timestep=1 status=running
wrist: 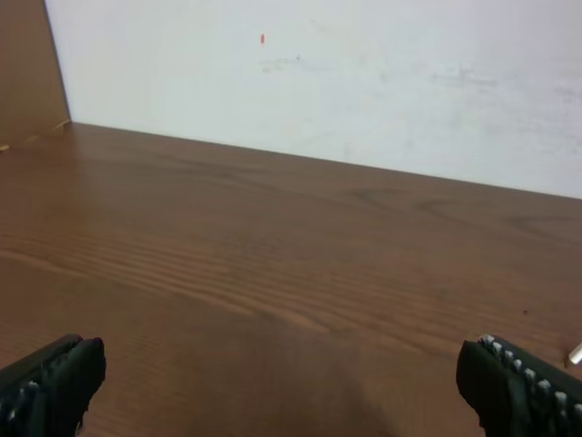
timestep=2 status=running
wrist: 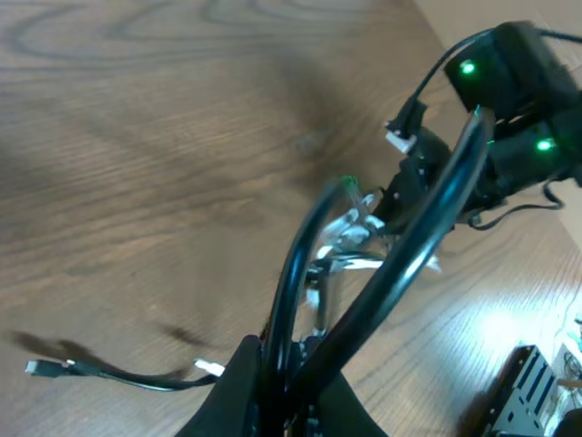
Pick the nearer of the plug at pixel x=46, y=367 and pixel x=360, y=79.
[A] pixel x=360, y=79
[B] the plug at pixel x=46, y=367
[B] the plug at pixel x=46, y=367
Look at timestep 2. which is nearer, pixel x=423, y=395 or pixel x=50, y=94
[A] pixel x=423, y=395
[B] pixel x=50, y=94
[B] pixel x=50, y=94
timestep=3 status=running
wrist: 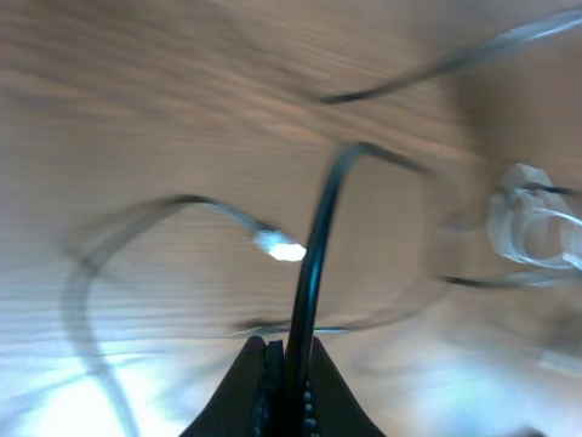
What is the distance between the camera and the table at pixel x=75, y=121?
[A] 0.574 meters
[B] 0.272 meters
[B] 0.272 meters
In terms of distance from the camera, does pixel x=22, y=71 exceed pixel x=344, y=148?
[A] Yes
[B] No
[B] No
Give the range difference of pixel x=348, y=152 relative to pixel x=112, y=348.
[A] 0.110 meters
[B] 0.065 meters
[A] 0.110 meters
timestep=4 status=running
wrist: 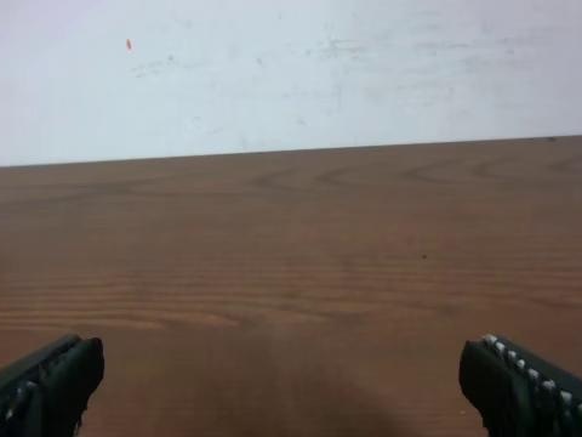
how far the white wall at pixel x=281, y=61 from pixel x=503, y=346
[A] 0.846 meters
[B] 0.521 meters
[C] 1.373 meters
[B] 0.521 meters
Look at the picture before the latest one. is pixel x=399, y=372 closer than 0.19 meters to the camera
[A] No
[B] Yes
[A] No
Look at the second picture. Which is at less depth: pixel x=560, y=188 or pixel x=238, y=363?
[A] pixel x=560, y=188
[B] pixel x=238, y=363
[B] pixel x=238, y=363
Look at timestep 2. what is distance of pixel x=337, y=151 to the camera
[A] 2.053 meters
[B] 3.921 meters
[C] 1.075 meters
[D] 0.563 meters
[D] 0.563 meters
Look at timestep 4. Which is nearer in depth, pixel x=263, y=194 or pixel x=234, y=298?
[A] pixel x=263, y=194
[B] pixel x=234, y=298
[B] pixel x=234, y=298
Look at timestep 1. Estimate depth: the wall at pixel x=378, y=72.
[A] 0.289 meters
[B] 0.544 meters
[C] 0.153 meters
[B] 0.544 meters
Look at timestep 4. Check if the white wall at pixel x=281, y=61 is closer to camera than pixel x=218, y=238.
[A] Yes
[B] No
[B] No
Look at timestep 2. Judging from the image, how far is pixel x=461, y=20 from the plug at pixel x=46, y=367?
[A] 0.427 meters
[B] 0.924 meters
[B] 0.924 meters
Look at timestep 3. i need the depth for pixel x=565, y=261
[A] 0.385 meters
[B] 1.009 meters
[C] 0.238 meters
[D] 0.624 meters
[D] 0.624 meters
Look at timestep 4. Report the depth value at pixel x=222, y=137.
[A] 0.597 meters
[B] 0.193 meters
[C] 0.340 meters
[A] 0.597 meters
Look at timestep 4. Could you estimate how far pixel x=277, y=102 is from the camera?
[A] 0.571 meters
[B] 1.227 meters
[A] 0.571 meters
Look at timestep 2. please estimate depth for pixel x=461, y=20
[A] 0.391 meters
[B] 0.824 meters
[B] 0.824 meters
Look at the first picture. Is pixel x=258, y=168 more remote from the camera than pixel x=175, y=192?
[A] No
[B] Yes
[B] Yes
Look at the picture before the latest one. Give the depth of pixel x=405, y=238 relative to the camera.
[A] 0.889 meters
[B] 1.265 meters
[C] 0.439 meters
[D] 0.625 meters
[C] 0.439 meters
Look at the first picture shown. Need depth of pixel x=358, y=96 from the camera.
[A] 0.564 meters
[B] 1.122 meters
[A] 0.564 meters
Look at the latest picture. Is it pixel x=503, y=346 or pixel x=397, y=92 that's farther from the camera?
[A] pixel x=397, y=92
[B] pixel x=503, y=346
[A] pixel x=397, y=92
